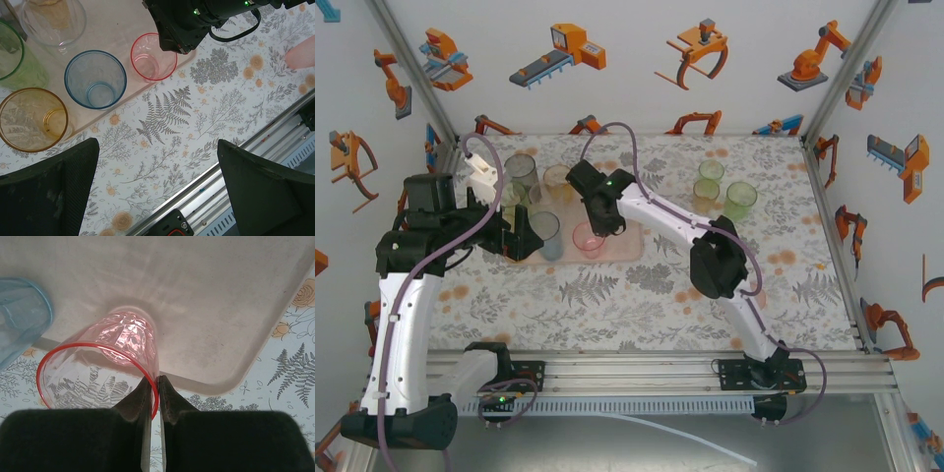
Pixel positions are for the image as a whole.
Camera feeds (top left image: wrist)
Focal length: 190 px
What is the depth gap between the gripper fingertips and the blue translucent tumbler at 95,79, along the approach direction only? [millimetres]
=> 218
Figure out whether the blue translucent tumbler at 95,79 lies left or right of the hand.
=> left
